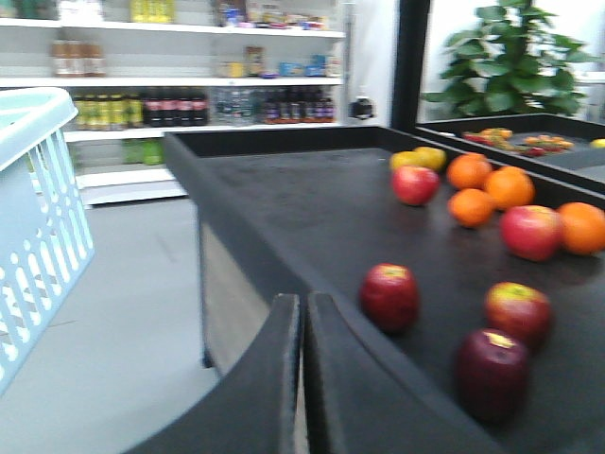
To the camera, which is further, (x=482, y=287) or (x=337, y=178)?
(x=337, y=178)

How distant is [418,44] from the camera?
1435 millimetres

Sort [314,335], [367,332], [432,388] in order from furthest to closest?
1. [367,332]
2. [432,388]
3. [314,335]

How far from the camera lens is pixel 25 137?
1.033ft

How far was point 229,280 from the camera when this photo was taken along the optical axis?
3.715 feet

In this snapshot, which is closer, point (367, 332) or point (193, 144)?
point (367, 332)

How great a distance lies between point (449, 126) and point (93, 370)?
1.452 m

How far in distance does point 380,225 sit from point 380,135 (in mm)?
686

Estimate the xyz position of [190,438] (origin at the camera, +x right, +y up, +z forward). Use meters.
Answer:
(-0.014, -0.029, 0.060)

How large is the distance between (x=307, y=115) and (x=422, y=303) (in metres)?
2.711

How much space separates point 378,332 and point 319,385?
16.43 inches

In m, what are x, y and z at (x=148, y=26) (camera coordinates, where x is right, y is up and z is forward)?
(-0.838, 1.041, 2.624)

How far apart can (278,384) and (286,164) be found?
4.104ft

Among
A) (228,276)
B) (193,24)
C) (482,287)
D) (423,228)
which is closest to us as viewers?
(482,287)

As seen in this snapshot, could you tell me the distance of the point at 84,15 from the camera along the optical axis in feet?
8.177

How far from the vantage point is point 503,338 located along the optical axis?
18.38 inches

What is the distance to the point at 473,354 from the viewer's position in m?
0.467

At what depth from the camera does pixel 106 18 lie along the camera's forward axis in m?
2.667

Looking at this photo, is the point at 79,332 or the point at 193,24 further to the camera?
the point at 193,24

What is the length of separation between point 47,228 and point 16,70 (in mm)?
2829

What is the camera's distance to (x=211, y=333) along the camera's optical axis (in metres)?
1.367

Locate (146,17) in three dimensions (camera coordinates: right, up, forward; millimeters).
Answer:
(-868, 1112, 2668)

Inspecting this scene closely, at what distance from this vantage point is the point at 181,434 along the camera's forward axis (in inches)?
2.42
